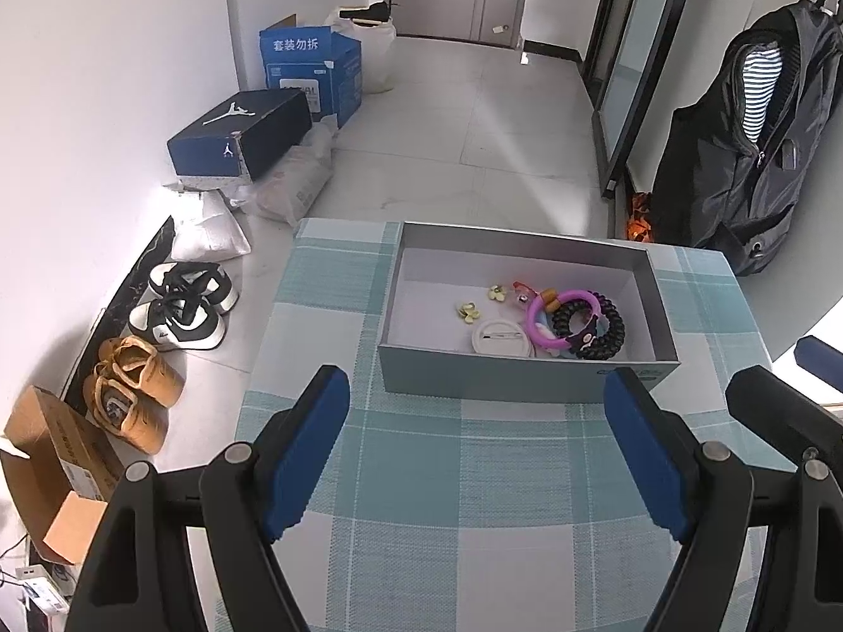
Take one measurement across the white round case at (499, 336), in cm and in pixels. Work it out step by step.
True size ≈ 4.2 cm
Endpoints: (471, 335), (529, 339)
Size in the image = √((529 − 471)² + (339 − 335)²) = 58 px
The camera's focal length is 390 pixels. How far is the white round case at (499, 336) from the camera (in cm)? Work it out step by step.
Depth = focal length × true size ÷ size in the image = 390 × 4.2 ÷ 58 = 28.2 cm
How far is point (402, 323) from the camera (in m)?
0.277
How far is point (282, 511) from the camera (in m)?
0.061
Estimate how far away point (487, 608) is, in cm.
16.2
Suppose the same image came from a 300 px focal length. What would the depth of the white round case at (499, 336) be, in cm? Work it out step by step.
Depth = focal length × true size ÷ size in the image = 300 × 4.2 ÷ 58 = 21.7 cm
